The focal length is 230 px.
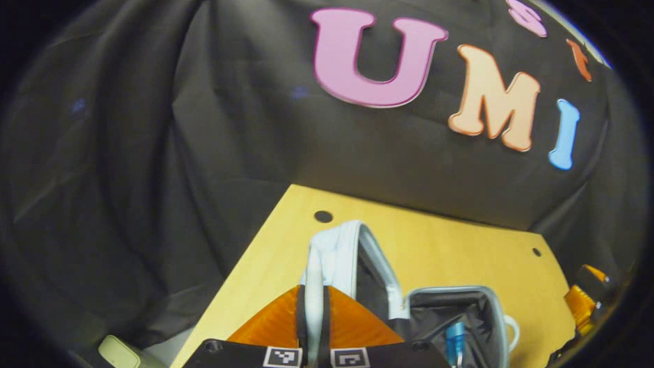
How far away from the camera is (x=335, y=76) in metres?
0.471

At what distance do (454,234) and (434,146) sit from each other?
0.310 metres

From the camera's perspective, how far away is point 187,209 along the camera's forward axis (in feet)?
2.102

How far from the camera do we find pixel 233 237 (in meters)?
0.796

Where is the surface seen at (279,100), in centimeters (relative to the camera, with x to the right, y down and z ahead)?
(-12.1, -24.7, 52.7)

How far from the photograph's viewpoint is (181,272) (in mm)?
628

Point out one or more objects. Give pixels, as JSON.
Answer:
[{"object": "pale green box", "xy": [120, 355]}, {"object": "bottle", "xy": [454, 344]}]

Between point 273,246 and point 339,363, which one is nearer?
point 339,363

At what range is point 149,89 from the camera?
1.245ft

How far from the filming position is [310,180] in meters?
0.672

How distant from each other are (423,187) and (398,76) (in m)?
0.360

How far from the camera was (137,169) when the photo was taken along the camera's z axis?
43.5 centimetres

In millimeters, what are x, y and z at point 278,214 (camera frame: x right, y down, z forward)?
(-128, 90, 570)

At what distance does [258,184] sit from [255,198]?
6.2 centimetres

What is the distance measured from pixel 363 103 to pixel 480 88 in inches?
12.50

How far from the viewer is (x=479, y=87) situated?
410 mm

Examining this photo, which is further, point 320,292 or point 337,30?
point 337,30

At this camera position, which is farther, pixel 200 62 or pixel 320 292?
pixel 200 62
